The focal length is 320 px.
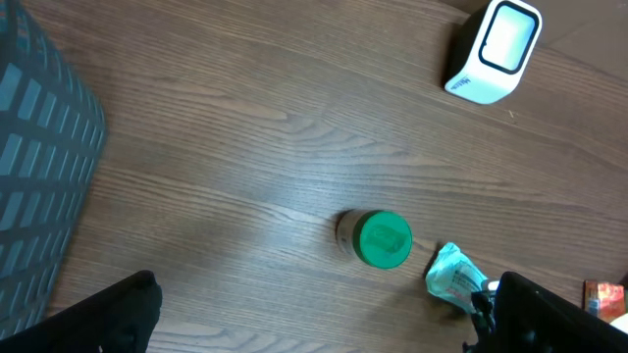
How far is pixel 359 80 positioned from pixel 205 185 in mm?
258

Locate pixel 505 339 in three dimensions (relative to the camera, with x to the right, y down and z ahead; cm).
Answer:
(4.9, 4.2, 8.2)

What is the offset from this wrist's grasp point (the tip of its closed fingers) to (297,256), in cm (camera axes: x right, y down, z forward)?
(-2.3, 7.0, 32.4)

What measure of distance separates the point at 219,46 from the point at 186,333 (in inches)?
14.28

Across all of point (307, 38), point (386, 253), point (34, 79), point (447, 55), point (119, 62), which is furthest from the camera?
point (447, 55)

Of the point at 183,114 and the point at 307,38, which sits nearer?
the point at 183,114

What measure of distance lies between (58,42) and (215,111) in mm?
193

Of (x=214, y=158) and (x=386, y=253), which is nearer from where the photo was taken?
(x=386, y=253)

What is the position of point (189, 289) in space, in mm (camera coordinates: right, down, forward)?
(-153, 136, 385)

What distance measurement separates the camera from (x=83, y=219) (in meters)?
0.364

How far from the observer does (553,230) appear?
0.524 metres

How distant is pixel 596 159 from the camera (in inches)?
22.00

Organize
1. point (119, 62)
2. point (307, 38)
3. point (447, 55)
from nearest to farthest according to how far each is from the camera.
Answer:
point (119, 62) → point (307, 38) → point (447, 55)

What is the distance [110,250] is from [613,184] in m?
0.800

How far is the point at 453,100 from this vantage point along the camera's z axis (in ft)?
1.627

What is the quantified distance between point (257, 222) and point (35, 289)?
0.748 ft

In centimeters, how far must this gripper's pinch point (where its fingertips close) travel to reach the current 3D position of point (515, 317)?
5.3

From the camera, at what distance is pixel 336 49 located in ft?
1.491

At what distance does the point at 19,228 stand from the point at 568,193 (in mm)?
722

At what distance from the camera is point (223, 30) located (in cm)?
41.8

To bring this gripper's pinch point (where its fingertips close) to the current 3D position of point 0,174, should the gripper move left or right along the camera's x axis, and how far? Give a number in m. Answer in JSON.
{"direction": "left", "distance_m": 0.201}

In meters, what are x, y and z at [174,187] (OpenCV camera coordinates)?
(-0.173, 0.013, 0.389)

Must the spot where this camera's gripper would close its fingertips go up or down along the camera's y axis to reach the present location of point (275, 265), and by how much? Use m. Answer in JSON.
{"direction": "down", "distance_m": 0.080}

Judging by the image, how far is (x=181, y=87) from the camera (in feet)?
1.313

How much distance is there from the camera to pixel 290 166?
16.78 inches

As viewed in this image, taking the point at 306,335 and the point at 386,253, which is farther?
the point at 306,335

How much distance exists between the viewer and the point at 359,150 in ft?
1.482
